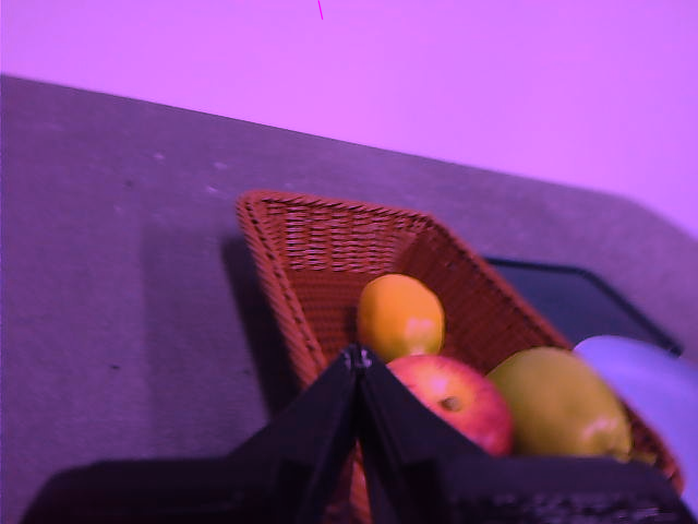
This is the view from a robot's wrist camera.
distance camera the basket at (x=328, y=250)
42.0 cm

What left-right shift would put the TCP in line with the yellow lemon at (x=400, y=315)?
Right by 2.6 cm

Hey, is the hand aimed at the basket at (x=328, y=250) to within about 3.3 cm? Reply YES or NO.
NO

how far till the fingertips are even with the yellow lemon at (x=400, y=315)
15.4 cm

